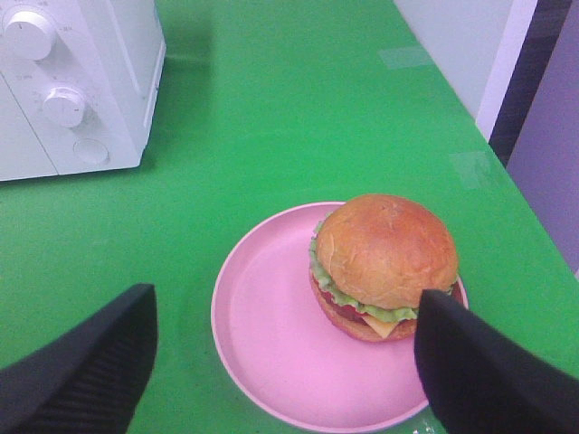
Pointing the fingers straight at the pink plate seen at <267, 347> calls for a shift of one centimetre left and seventeen centimetres down.
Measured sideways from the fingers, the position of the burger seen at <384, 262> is seven centimetres right.
